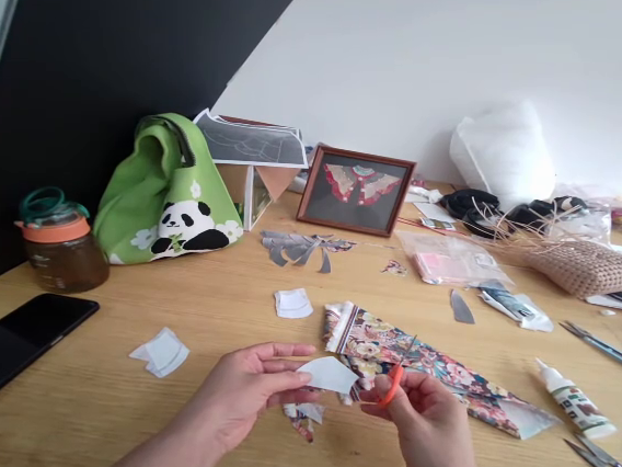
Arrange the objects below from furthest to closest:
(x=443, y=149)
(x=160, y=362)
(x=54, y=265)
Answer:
(x=443, y=149) > (x=54, y=265) > (x=160, y=362)

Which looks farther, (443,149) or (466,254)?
(443,149)

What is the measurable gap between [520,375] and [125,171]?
0.69 meters

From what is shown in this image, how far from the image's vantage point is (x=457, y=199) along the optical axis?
0.96m

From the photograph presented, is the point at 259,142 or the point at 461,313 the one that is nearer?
the point at 461,313

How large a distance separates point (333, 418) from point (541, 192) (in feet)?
3.55

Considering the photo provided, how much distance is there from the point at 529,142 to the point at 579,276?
66.6 centimetres

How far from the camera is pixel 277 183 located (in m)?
0.73

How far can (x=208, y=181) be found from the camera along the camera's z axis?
56.2 centimetres

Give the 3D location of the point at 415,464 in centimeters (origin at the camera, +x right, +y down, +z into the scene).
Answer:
(7.7, 22.6, 23.8)

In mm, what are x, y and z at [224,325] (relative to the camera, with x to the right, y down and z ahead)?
(-113, 161, 455)

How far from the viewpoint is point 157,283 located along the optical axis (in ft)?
1.74

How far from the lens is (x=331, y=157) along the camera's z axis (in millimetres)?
770

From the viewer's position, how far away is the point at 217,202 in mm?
574

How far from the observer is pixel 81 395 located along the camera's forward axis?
35.4 centimetres

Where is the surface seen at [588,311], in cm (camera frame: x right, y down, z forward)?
(50.3, 18.7, 57.8)

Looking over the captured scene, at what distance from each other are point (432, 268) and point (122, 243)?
526mm

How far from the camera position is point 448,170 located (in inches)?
47.78

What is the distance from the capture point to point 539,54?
47.97 inches

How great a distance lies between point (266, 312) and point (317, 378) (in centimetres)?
18.6

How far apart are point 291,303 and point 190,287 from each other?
6.23 inches

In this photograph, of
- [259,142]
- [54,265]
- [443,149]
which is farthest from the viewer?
[443,149]
